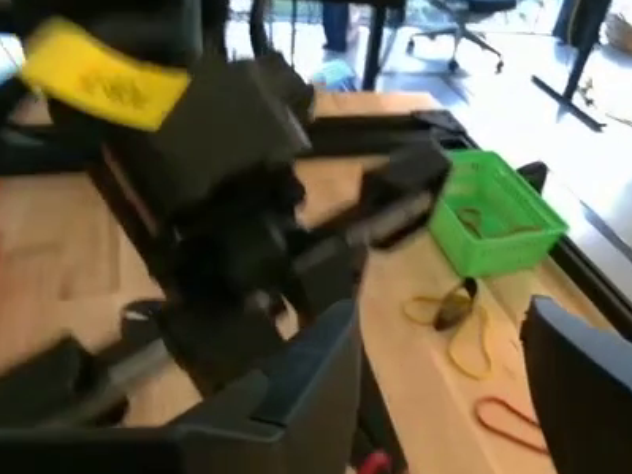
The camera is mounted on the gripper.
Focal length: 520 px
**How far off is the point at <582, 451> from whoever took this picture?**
The point at <582, 451> has a depth from the camera of 7.3 centimeters.

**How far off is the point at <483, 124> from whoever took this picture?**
The point at <483, 124> has a depth from the camera of 273.7 centimeters.

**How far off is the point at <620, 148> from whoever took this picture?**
The point at <620, 148> has a depth from the camera of 266.3 centimeters.

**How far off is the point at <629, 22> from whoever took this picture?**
The point at <629, 22> has a depth from the camera of 382.7 centimeters.

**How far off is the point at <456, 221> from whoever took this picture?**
The point at <456, 221> has a depth from the camera of 45.5 centimeters.

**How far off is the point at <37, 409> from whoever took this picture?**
The point at <37, 409> has a depth from the camera of 15.6 centimeters.

